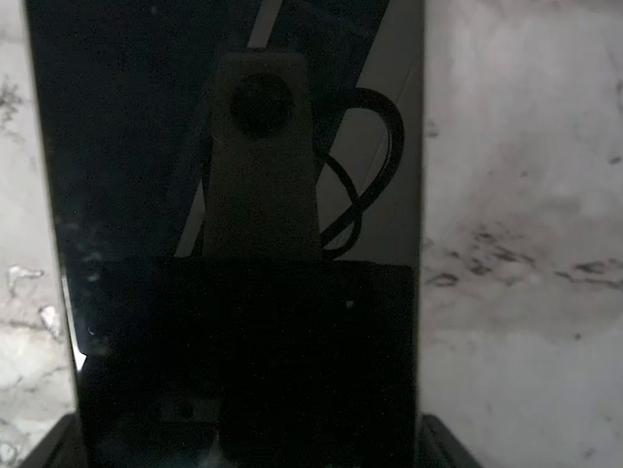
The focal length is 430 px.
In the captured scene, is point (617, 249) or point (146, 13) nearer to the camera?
point (146, 13)

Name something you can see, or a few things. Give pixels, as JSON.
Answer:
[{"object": "probably slippery phone", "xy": [223, 93]}]

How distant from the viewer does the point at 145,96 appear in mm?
77

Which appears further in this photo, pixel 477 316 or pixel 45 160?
pixel 477 316

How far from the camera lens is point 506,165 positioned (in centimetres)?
9.2

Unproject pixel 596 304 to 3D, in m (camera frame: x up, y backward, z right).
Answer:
(-0.013, -0.100, 0.058)

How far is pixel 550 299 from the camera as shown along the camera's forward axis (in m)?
0.099

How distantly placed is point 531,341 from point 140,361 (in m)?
0.083

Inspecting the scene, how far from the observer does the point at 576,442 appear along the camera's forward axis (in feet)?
0.352

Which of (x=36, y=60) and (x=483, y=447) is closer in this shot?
(x=36, y=60)

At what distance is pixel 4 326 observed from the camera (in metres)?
0.094

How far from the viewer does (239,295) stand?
8.6 cm

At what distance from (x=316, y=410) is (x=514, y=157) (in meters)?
0.062

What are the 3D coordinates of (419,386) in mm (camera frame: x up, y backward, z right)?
(-31, -102, 23)

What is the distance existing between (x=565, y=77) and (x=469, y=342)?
0.176ft

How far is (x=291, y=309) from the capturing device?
87 millimetres

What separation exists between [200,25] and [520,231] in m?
0.075

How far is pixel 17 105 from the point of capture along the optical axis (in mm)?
82
